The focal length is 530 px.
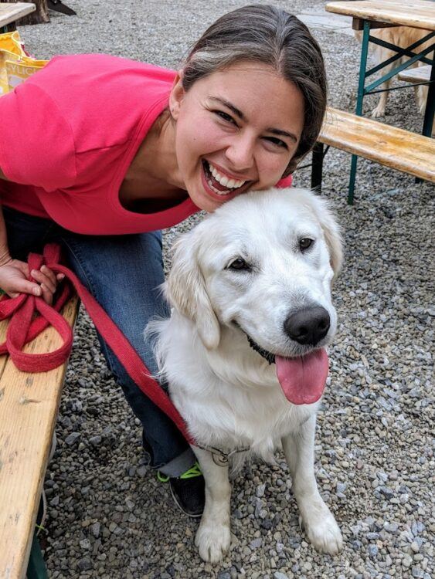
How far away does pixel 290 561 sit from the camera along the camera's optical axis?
1934 mm

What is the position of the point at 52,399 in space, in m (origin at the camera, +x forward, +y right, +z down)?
(1.50, -0.47, 0.31)

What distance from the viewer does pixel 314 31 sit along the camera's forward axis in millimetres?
8727

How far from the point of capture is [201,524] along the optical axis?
2014mm

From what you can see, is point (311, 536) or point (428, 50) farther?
point (428, 50)

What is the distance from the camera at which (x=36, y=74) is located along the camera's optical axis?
185 cm

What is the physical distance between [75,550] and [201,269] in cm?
118

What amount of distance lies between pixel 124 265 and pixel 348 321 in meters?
1.51

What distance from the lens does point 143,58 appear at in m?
7.62

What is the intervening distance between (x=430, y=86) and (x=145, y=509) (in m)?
3.67

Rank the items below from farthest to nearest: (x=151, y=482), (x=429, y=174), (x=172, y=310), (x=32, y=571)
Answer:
(x=429, y=174), (x=151, y=482), (x=172, y=310), (x=32, y=571)

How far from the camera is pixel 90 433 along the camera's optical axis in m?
2.40

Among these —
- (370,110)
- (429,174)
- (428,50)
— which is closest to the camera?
(429,174)

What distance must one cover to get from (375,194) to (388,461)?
2.62 metres

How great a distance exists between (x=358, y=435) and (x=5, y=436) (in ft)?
5.17

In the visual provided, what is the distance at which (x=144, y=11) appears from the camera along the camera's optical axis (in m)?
10.9

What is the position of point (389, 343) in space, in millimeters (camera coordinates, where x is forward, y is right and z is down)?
(2895, 932, 296)

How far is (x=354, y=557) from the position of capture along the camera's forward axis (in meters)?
1.93

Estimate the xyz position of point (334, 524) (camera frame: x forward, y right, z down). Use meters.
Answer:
(1.97, 0.43, 0.87)

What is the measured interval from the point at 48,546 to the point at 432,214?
3386 mm

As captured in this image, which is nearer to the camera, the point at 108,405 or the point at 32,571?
the point at 32,571

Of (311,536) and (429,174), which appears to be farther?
(429,174)

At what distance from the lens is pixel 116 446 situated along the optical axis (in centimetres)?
235
